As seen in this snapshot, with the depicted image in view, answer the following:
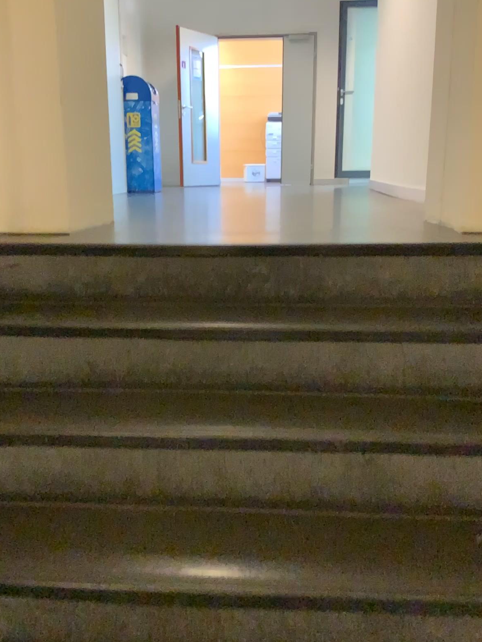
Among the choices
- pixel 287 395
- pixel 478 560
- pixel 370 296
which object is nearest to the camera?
pixel 478 560

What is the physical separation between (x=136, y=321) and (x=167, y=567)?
2.19 ft

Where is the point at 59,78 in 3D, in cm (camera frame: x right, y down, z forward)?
(-58, -78, 210)

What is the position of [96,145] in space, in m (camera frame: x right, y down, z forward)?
(-0.53, -0.65, 2.43)

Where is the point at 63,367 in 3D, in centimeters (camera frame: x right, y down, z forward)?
(-45, 12, 164)

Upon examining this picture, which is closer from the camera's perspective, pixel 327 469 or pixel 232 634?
pixel 232 634

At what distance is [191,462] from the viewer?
1.39 meters

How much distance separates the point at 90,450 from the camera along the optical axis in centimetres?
140

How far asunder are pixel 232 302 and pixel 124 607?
0.87 metres

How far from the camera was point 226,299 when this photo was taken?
1817mm

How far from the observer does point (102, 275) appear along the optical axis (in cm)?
187

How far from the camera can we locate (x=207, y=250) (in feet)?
6.03

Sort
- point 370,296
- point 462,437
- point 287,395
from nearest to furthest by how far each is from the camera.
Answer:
point 462,437, point 287,395, point 370,296

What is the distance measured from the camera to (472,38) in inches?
78.9

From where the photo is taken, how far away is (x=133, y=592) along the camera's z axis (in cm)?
116

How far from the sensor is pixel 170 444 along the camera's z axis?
1.39m

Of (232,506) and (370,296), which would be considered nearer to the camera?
(232,506)

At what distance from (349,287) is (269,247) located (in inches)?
9.7

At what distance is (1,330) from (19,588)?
694mm

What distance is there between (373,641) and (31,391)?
36.6 inches

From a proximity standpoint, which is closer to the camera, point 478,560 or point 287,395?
point 478,560

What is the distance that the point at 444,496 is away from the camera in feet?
4.46

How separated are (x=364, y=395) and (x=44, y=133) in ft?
4.21
